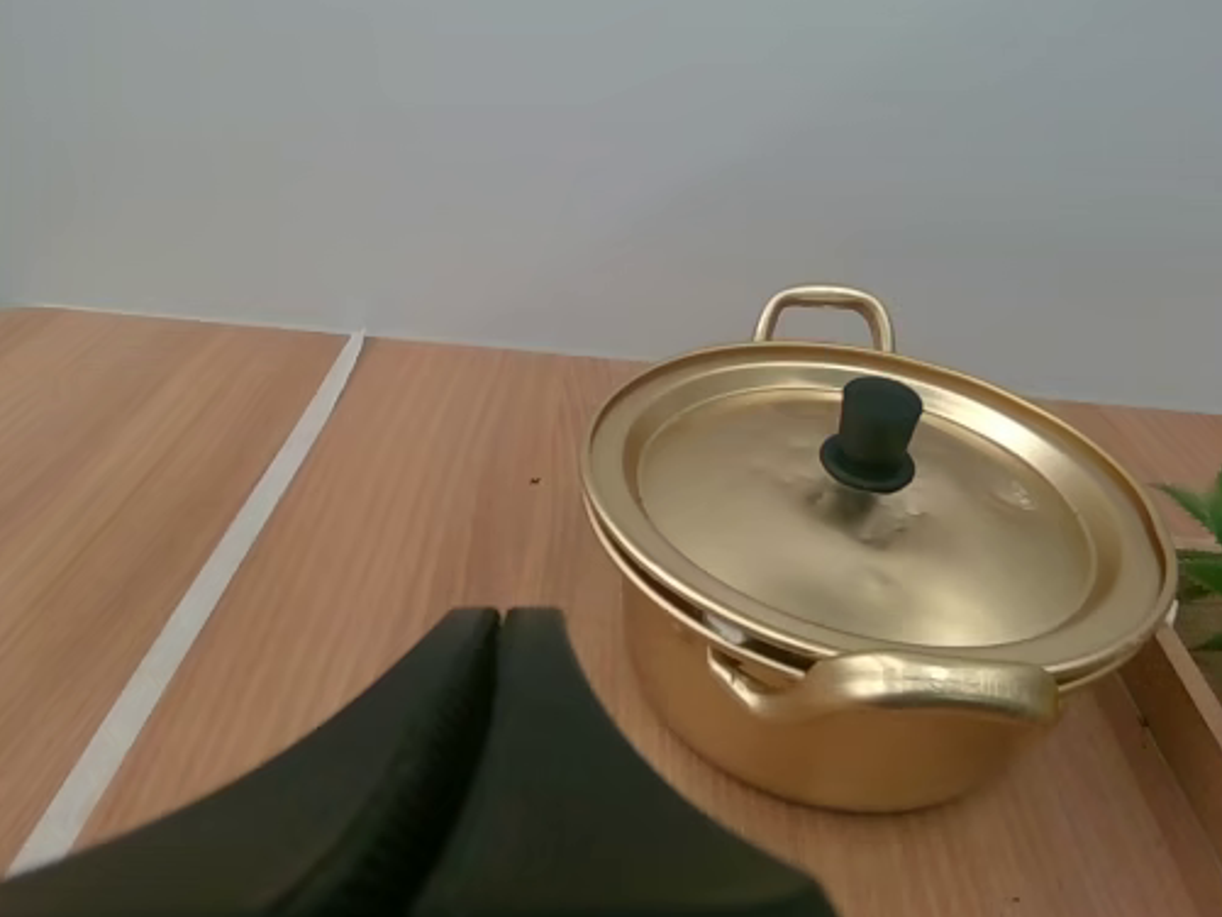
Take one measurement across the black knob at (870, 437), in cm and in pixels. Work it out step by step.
Physical size: about 3.2 cm
Edges: (862, 488), (880, 380)
Size in the image = sqrt((880 - 862)^2 + (488 - 380)^2) = 109 px
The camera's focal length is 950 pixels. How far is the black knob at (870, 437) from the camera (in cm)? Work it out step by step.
Depth = focal length * physical size / size in the image = 950 * 3.2 / 109 = 27.9 cm
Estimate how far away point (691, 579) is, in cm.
23.6
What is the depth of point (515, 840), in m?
0.063
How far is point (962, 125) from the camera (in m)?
0.425
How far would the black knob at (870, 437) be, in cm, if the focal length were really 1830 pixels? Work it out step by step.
Depth = focal length * physical size / size in the image = 1830 * 3.2 / 109 = 53.7 cm
